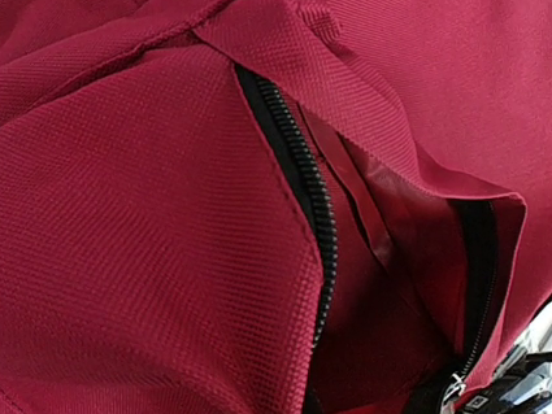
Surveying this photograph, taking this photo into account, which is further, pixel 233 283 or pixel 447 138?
pixel 447 138

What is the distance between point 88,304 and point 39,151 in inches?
1.94

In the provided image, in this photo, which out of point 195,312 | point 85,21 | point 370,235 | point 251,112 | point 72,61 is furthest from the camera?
point 370,235

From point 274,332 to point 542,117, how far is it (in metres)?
0.226

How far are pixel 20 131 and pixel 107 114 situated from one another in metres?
0.028

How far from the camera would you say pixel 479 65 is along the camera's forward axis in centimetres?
21.9

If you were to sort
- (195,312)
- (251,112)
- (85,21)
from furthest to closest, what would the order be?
1. (85,21)
2. (251,112)
3. (195,312)

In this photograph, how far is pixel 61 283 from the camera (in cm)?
9.6

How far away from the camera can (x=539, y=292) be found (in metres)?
0.221

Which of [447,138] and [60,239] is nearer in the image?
[60,239]

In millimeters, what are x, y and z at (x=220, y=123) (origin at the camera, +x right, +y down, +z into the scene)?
(-15, -22, 116)

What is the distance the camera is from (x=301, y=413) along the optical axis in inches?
3.05

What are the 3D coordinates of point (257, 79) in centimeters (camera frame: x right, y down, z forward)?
(-0.5, -3.6, 12.1)

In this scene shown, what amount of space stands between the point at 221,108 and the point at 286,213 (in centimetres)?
3.9

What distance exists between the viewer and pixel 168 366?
0.280 feet

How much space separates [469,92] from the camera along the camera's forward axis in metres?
0.218

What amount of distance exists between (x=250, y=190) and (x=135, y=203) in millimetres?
29

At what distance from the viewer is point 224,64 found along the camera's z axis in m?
0.125

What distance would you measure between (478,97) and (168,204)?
0.187 meters

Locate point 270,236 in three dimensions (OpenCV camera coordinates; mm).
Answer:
(-1, 6, 96)

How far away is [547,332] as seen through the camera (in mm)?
442

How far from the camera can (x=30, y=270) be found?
0.319ft

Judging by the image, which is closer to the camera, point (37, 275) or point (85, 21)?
point (37, 275)
